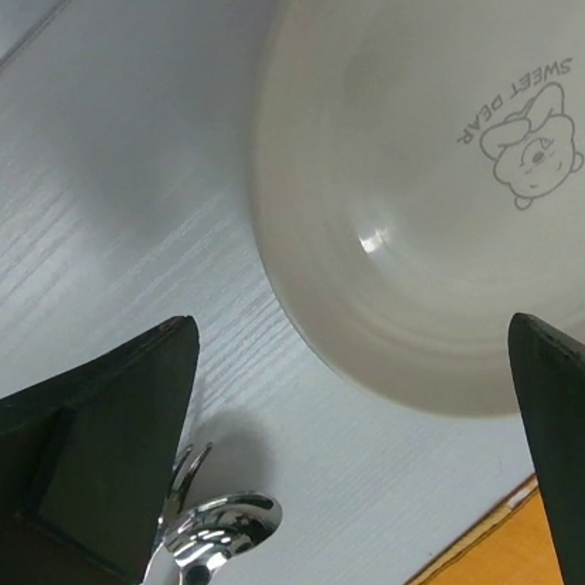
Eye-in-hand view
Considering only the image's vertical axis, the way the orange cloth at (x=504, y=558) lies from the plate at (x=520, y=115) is down.
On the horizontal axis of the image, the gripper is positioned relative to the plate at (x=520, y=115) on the left.
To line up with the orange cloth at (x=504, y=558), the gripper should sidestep right.
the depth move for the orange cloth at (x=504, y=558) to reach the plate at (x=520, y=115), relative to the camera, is closer
